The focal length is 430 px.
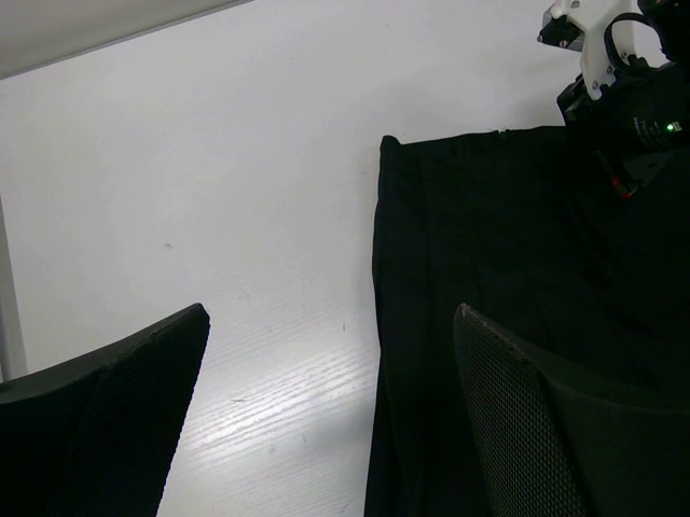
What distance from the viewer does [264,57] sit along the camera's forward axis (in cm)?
50.0

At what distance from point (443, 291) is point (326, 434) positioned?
0.543ft

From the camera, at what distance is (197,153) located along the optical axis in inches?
18.08

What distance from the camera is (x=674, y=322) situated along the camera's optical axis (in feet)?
1.246

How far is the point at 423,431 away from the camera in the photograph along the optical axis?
0.352 m

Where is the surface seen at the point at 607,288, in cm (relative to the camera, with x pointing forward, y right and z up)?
(39.0, 24.4, -2.4)

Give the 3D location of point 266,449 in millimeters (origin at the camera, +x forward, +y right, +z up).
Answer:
(363, -67, -161)

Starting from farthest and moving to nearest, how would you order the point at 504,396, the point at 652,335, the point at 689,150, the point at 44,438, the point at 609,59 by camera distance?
the point at 689,150 > the point at 652,335 > the point at 609,59 > the point at 504,396 > the point at 44,438

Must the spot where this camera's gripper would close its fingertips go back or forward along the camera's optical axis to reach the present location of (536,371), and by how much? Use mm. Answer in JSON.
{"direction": "back", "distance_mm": 62}

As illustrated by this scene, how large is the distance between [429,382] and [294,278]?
158mm

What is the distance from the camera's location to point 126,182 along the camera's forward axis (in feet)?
1.474

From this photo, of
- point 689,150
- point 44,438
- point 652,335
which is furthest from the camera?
point 689,150

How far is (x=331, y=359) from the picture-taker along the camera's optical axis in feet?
1.268

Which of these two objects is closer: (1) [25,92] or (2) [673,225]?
(2) [673,225]

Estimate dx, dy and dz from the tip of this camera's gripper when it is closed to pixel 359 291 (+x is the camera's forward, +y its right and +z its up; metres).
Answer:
(0.257, 0.020, -0.011)

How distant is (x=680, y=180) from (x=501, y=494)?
0.468m

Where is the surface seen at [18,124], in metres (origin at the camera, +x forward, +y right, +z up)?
(0.477, -0.371, 0.157)

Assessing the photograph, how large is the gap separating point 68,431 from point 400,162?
40.6cm

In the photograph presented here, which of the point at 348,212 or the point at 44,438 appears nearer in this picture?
the point at 44,438

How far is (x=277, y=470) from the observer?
1.174 feet

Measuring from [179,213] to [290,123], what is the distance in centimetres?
15.5

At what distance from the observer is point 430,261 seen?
404 millimetres

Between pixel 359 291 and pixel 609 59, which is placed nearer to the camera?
pixel 609 59

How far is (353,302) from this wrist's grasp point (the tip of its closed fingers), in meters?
0.255

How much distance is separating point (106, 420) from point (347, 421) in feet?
1.005

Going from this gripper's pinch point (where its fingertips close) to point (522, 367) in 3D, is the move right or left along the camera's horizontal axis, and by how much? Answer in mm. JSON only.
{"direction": "right", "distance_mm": 44}

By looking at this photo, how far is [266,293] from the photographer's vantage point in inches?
16.04
